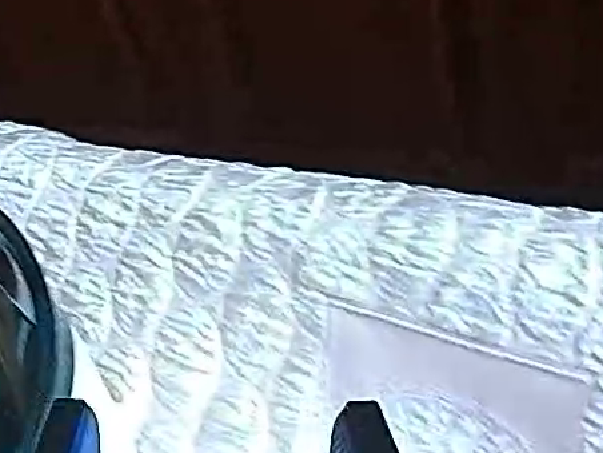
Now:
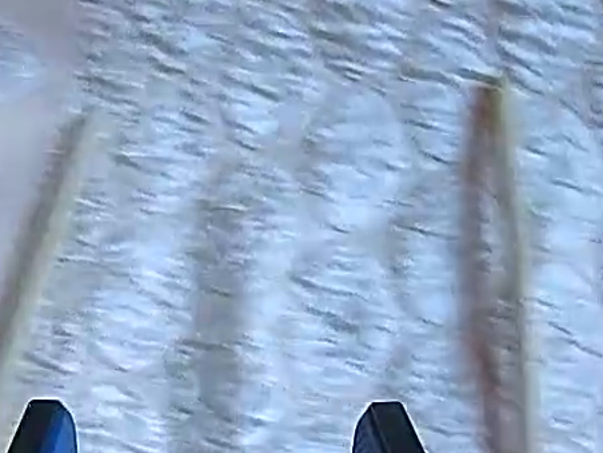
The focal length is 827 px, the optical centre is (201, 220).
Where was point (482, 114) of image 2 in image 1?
out of view
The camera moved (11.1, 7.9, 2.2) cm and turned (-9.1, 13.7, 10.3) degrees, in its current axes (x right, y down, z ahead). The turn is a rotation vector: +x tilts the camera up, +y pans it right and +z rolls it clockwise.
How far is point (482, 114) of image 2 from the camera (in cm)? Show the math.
Match in image 1: out of view, so can't triangulate
Depth by eye ≈ 22.4 cm
